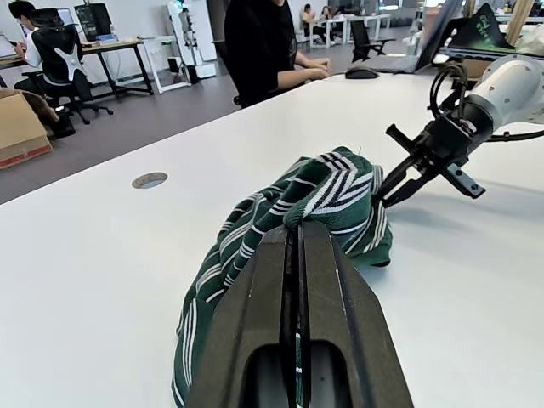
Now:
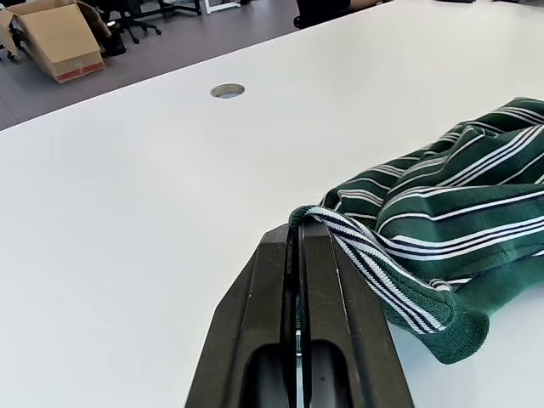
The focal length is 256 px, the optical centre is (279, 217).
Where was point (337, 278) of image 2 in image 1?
on the gripper
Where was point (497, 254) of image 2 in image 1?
hidden
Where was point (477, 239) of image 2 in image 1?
hidden
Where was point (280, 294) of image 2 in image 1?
on the gripper
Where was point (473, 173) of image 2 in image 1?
hidden
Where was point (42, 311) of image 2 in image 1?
out of view
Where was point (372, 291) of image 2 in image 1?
on the gripper
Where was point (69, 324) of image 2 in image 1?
out of view
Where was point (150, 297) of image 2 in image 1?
out of view
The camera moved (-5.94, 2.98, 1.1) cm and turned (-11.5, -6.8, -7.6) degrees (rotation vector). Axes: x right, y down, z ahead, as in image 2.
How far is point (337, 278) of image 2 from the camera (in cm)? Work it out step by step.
In image 1: it moves with the camera, so can't triangulate
Depth ≈ 6.4 cm
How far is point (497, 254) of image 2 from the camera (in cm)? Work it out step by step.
In image 1: hidden, so can't triangulate
Depth ≈ 13.1 cm
